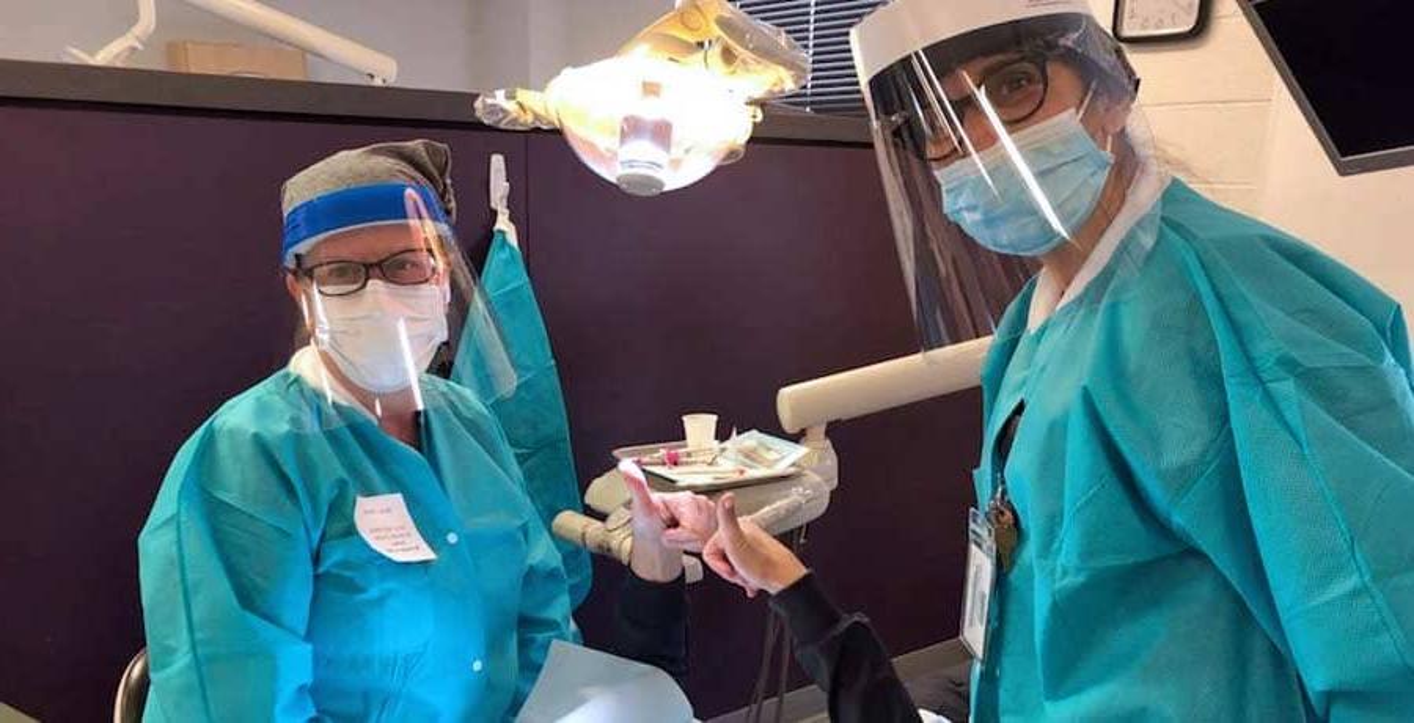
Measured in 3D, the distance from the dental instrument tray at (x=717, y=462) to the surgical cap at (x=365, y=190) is 0.63 m.
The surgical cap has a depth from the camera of 1.45 m.
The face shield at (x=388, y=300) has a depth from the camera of 1.47 m.
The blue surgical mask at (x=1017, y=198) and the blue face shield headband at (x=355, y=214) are 0.70 m apart.
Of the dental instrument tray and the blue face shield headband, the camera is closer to the blue face shield headband.
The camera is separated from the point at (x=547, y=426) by 2.07 m.
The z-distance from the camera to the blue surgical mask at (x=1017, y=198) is 1.23 m.
